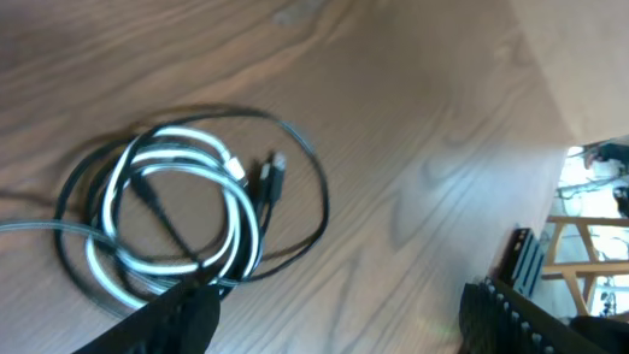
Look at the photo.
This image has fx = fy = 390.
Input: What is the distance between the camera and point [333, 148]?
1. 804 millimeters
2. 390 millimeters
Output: 2
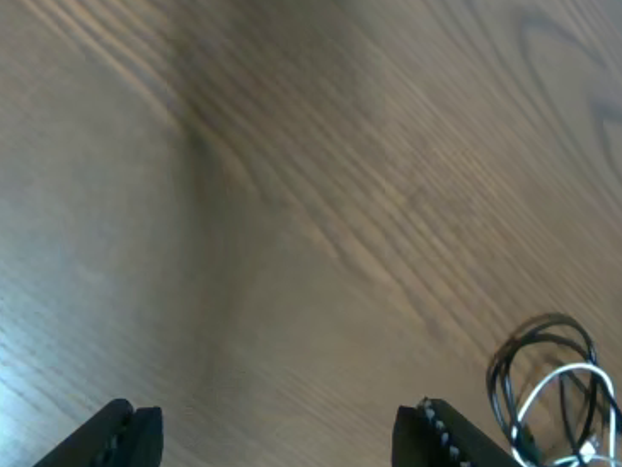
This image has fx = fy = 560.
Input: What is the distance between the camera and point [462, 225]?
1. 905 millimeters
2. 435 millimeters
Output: 2
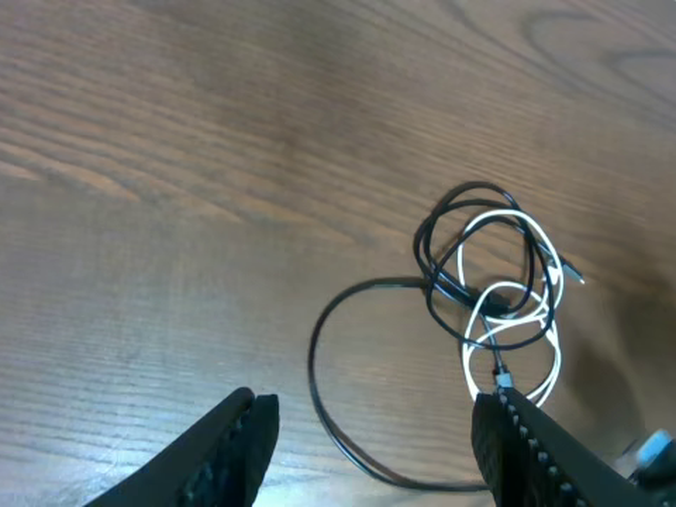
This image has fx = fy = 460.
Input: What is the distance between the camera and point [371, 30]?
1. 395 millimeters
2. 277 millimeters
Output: 1
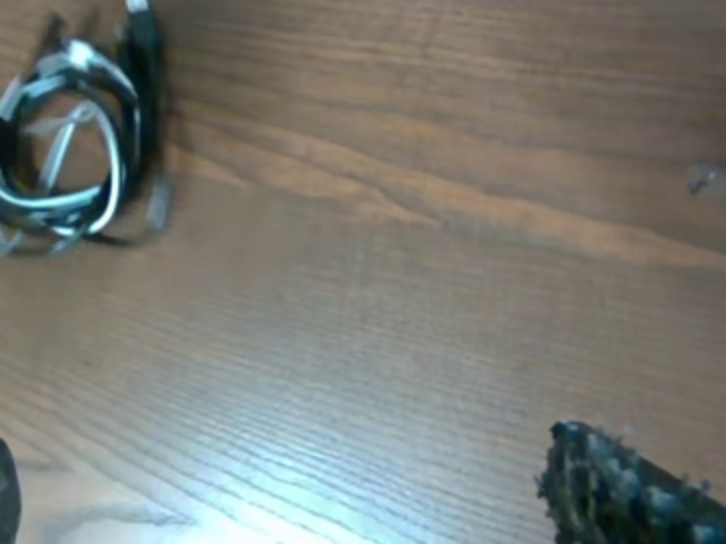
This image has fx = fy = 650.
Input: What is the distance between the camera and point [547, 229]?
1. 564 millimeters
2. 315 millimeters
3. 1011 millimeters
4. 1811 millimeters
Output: 2
